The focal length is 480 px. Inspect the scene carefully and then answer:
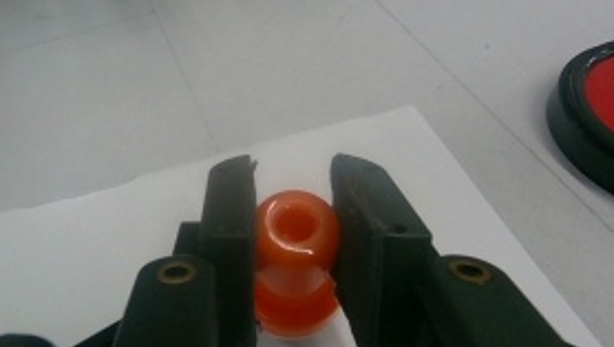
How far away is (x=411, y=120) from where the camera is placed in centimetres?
17.0

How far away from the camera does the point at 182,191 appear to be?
0.148 metres

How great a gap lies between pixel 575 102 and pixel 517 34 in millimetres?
54

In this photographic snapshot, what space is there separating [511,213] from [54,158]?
0.146 metres

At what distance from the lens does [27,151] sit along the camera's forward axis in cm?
15.7

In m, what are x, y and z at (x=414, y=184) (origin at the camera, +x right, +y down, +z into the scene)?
(0.032, 0.003, 0.153)

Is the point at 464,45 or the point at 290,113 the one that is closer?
the point at 290,113

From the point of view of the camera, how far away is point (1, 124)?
0.164m

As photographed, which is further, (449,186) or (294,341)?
(449,186)

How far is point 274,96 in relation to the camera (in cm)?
17.6

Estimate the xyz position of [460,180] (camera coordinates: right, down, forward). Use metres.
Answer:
(0.047, 0.002, 0.154)

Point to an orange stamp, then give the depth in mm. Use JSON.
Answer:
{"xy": [292, 264], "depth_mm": 80}

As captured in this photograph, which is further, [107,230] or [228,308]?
[107,230]

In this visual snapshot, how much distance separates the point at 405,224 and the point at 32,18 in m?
0.207

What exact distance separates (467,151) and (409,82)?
0.036 meters

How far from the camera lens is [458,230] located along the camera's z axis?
0.143 metres

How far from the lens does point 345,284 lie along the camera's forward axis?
0.081 metres

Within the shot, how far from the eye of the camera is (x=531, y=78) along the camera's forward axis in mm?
184
